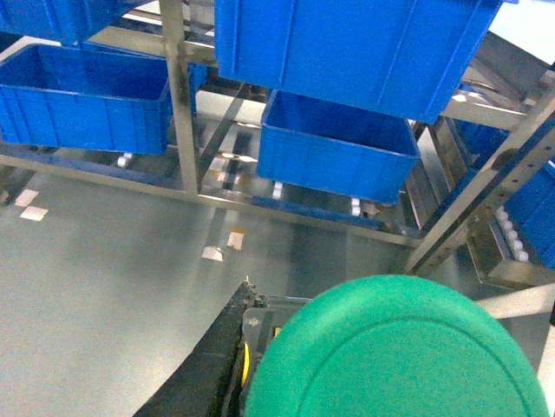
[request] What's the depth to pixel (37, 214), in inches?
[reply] 44.2 in
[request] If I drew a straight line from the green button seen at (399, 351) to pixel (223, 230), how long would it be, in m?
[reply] 1.144 m
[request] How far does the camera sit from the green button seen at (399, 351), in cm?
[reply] 6.4 cm
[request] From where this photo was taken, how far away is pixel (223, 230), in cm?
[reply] 118.6 cm
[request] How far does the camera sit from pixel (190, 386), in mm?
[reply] 64 mm
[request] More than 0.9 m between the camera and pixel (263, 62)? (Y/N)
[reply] N
